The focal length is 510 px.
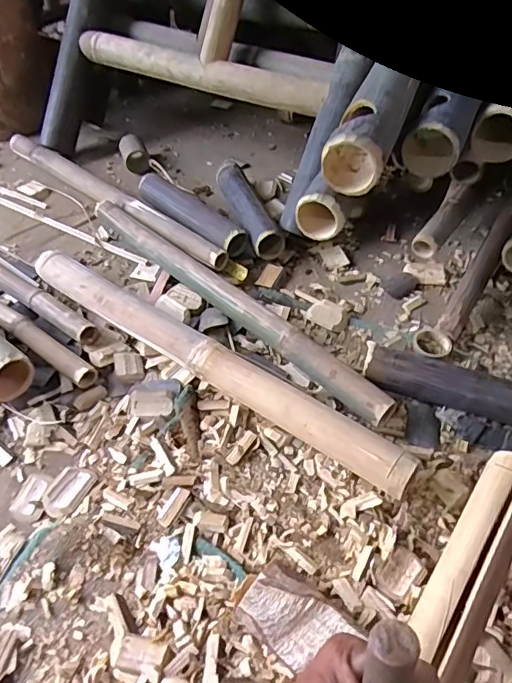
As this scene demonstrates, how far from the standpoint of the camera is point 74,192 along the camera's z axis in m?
1.028

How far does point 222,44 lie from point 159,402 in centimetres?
65.7

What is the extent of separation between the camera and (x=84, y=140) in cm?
113.3

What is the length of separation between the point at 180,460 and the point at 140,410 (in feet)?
0.315

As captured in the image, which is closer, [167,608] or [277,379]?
[167,608]

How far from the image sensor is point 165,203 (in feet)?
3.053

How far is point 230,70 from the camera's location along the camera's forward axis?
0.899 m

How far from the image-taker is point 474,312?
0.782m

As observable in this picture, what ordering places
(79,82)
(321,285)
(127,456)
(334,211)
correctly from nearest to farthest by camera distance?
(334,211) < (127,456) < (321,285) < (79,82)

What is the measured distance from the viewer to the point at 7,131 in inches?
47.23

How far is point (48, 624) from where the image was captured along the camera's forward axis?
21.10 inches

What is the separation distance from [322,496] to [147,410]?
26.0cm

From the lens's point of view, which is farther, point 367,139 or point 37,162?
point 37,162

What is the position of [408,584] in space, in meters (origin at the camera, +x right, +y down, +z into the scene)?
(0.160, 0.256, 0.532)

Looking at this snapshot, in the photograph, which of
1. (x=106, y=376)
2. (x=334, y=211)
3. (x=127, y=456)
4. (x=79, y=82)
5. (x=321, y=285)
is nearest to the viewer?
(x=334, y=211)

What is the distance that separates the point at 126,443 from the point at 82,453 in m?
0.060

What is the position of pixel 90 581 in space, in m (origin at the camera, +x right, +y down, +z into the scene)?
(-0.183, 0.266, 0.561)

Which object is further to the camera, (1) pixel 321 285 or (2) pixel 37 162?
(2) pixel 37 162

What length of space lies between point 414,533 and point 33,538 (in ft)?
1.441

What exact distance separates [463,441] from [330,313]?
10.57 inches

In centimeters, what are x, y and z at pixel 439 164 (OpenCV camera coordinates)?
(21.4, -20.6, 59.0)

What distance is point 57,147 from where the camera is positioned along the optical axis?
1.104 meters

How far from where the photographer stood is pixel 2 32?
1.030 m
